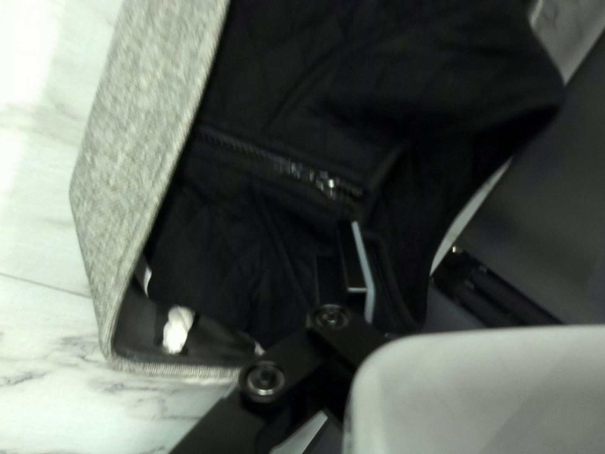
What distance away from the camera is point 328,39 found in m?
0.209

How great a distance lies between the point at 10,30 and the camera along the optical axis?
266mm

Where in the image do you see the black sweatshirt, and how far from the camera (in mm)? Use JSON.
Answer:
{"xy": [280, 125], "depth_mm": 222}

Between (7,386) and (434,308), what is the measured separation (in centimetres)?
43.1

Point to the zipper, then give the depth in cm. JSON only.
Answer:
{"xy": [322, 181], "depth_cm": 22.7}

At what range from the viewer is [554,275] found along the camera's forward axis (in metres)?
0.439

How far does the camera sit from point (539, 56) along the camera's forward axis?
204 mm

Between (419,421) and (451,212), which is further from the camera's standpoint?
(451,212)

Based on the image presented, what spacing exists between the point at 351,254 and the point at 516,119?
142 mm

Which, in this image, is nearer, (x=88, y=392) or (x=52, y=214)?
(x=52, y=214)

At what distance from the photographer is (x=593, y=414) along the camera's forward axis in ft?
0.214

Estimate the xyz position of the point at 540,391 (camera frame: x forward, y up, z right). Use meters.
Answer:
(0.069, -0.025, 0.037)

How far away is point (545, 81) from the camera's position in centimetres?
20.4

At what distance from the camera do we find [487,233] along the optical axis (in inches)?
20.02

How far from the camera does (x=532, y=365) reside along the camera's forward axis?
0.073 metres

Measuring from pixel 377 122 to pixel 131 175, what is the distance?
0.421 ft

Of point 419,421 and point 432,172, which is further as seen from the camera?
point 432,172

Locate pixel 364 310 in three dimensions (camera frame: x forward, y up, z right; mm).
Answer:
(113, -21, 16)

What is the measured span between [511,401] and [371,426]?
0.070 feet
